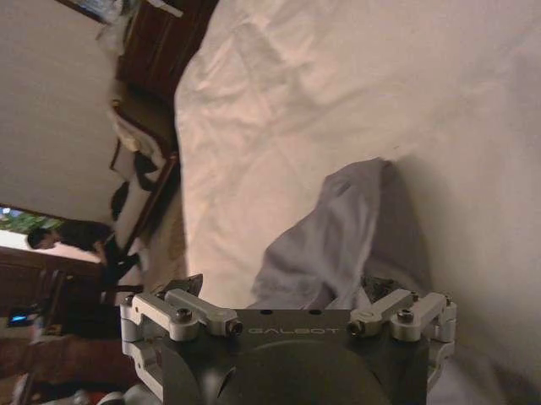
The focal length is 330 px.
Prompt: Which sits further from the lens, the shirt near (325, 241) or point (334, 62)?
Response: point (334, 62)

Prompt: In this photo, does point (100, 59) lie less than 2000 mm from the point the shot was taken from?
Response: no

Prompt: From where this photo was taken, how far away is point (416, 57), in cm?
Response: 37.8 cm

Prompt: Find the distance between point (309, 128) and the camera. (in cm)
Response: 49.4 cm

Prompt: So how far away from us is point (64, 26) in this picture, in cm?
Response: 281.7 cm

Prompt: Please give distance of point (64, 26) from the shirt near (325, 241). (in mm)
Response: 3450 mm

